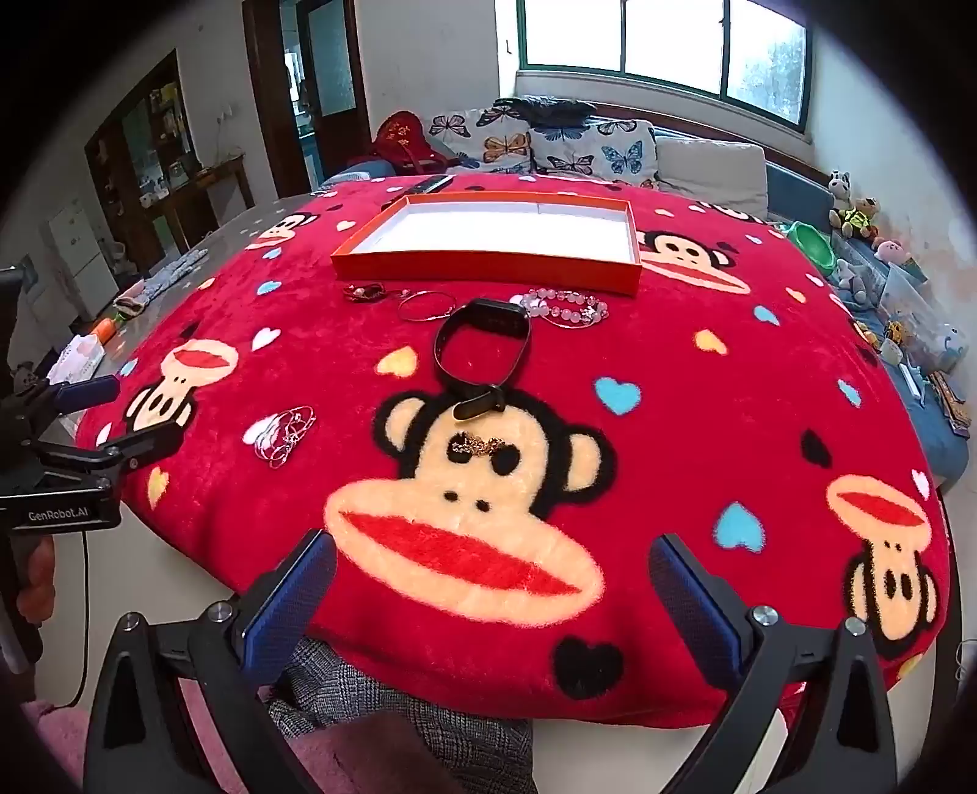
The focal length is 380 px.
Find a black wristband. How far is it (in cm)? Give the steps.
Pixel: (504, 318)
Endpoints: (433, 352), (519, 367)
Apparent size = √((519 - 433)² + (367 - 352)²) = 87 px
Real size ≈ 6.1 cm
Distance = focal length · real size / apparent size = 380 · 6.1 / 87 = 26.6 cm
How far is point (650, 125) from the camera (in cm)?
122.9
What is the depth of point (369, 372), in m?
0.25
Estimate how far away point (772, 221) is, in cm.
127.3
